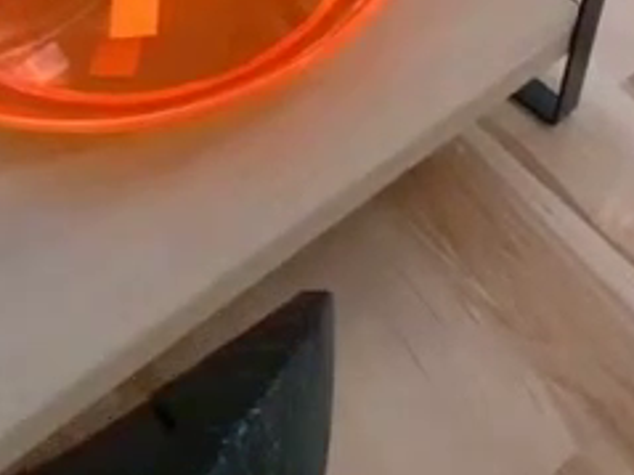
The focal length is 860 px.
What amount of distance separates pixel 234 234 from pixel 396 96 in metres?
0.055

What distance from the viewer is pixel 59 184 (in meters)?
0.212

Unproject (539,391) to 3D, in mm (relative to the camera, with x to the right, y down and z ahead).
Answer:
(59, 40, 226)

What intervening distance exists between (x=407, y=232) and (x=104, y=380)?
99mm

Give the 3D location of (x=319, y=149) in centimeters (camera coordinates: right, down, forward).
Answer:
(0.1, -2.1, 21.1)

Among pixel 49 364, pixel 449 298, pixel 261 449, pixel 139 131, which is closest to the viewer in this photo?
pixel 261 449

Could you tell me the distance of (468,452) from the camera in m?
0.220

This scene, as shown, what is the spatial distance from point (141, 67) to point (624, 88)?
15.3cm

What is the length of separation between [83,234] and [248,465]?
0.141m

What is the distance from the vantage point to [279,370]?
0.272 ft

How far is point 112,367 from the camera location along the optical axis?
0.625 ft

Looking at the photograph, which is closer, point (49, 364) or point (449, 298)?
point (49, 364)

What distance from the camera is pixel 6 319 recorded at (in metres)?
0.195

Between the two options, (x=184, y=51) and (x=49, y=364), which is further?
(x=184, y=51)

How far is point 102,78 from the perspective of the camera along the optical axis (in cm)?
22.3

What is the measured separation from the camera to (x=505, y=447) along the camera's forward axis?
22.0cm

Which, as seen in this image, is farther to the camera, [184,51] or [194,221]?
[184,51]

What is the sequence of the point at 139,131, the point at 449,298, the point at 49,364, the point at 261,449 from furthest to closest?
the point at 449,298
the point at 139,131
the point at 49,364
the point at 261,449

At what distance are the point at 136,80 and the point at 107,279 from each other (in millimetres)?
54

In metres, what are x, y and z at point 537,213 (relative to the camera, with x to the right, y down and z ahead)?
(0.066, -0.007, 0.253)

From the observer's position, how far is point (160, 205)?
207 millimetres

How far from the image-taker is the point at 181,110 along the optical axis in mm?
205
